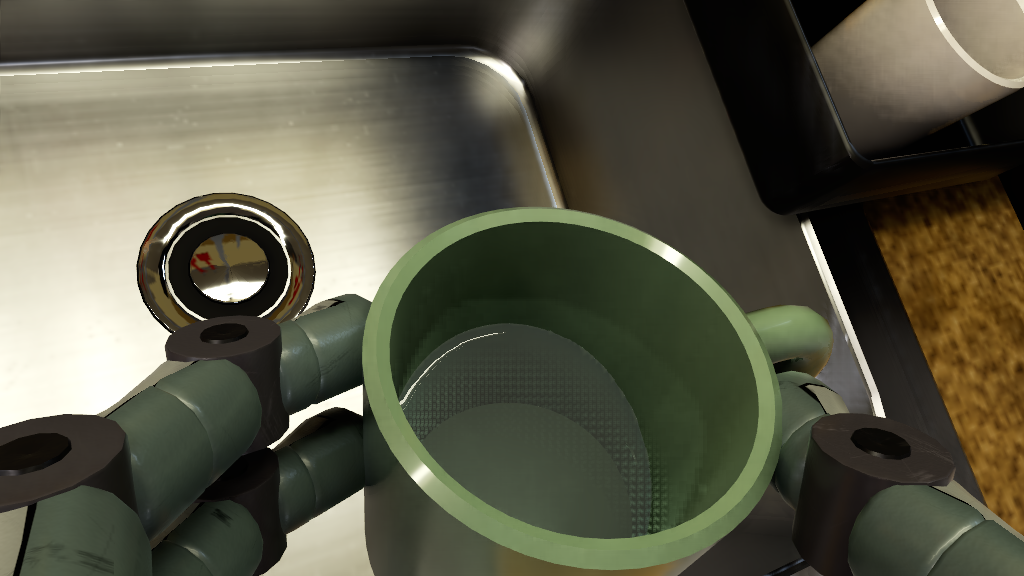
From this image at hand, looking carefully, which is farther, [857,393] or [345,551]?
[345,551]

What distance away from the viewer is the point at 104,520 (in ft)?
0.214

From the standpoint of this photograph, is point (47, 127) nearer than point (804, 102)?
No

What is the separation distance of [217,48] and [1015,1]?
1.329 ft

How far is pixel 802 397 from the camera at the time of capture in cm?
11.2

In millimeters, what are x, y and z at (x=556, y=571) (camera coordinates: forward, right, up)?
(91, 6, -37)

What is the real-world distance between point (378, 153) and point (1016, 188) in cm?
38.6

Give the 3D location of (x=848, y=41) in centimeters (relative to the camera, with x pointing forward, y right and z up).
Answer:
(30.0, 14.5, 10.6)

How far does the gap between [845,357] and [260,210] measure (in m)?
0.315

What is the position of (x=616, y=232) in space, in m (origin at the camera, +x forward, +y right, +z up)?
(0.132, 0.020, 0.010)

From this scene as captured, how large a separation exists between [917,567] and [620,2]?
37.0 centimetres

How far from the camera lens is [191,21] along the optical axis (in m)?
0.387

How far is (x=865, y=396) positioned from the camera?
0.302m

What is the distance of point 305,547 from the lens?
0.358 meters

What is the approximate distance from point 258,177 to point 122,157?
0.231 ft

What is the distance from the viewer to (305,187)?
41.5cm

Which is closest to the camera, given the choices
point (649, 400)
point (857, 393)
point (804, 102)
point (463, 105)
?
point (649, 400)

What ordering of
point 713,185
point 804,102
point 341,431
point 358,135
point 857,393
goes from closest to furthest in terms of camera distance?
point 341,431
point 804,102
point 857,393
point 713,185
point 358,135

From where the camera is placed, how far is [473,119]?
1.550 feet

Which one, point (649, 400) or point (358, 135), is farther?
point (358, 135)

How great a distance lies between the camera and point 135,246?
1.219 ft

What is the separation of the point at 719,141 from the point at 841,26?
72 millimetres

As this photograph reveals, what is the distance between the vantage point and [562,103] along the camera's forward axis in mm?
461
